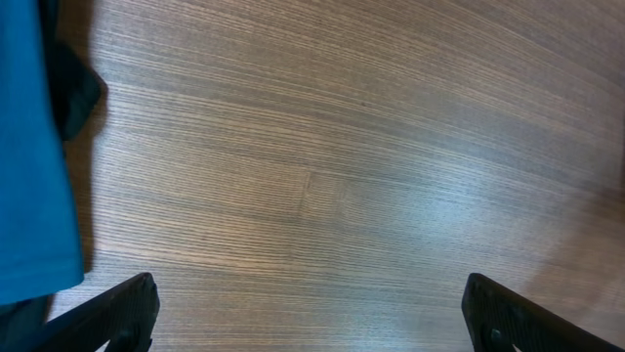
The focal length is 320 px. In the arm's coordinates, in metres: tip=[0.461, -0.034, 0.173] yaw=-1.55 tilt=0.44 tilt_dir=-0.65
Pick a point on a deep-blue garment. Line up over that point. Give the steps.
Deep-blue garment: pixel (40, 239)
Spot straight below the gripper: (252, 191)
Offset right in the image ≈ -0.147 m
Offset up in the image ≈ -0.024 m
Image right, in the arm's axes = (cos(yaw), sin(yaw)) = (cos(-1.55), sin(-1.55)) = (0.021, -1.000)
Image up, in the arm's axes = (-sin(yaw), cos(yaw)) = (1.000, 0.021)
Move = offset right · image right + offset up · image up = -0.147 · (0.021, -1.000) + (-0.024) · (1.000, 0.021) = (-0.027, 0.146) m
Goal = tip + move = (0.461, -0.034) + (-0.027, 0.146) = (0.434, 0.112) m
Length of the move = √((-0.027)² + 0.146²) = 0.148 m
Lined up already (within 0.02 m)? 0.148 ≥ 0.02, so no
